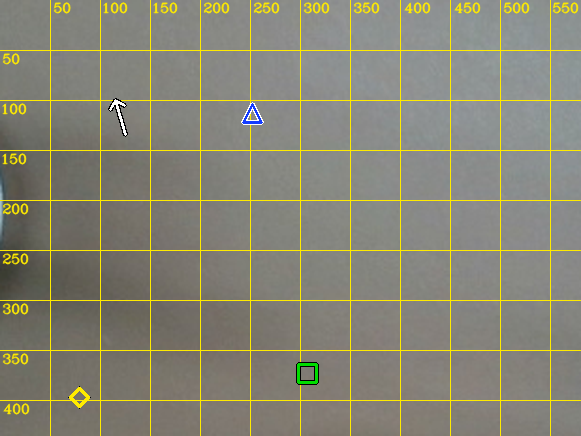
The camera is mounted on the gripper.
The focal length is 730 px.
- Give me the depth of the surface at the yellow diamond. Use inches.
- 15.6 inches
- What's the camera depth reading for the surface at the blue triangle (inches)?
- 15.0 inches
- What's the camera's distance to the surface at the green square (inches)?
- 16.2 inches
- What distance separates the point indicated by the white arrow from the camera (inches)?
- 14.7 inches
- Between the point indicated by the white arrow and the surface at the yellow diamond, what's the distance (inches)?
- 6.4 inches
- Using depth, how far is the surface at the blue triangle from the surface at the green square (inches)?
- 5.8 inches
